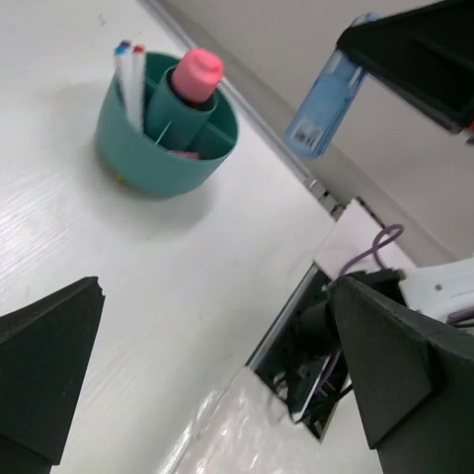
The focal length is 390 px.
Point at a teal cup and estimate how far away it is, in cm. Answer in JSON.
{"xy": [140, 158], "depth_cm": 39.3}
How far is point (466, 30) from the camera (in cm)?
18.3
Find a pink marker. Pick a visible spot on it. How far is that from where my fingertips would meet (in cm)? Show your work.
Where the fingertips would meet: pixel (216, 284), depth ≈ 14.9 cm
Pink marker: pixel (197, 76), depth ≈ 36.6 cm
Forward = object depth − fingertip depth = 36.6 − 14.9 = 21.7 cm
Right of the fingertips ≈ -2.7 cm
Down from the fingertips ≈ -17.4 cm
Total distance = √(forward² + right² + down²) = √(21.7² + (-2.7)² + (-17.4)²) = 27.9 cm
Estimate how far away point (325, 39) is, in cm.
58.9
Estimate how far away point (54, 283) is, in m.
0.36
